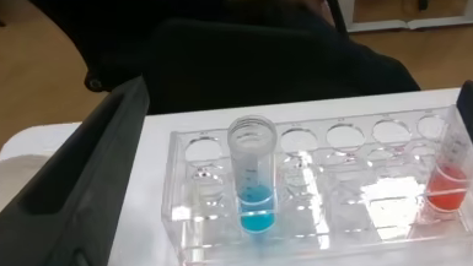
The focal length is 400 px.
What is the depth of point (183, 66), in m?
0.592
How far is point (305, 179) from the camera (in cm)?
35.2
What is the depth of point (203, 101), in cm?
63.6
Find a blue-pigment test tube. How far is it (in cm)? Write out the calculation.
Pixel: (252, 129)
Edge pixels: (233, 177), (275, 171)
Apparent size = sqrt((275 - 233)**2 + (177 - 171)**2) = 42 px
True size ~ 2.7 cm
Distance from the camera = focal length * true size / apparent size = 400 * 2.7 / 42 = 25.7 cm
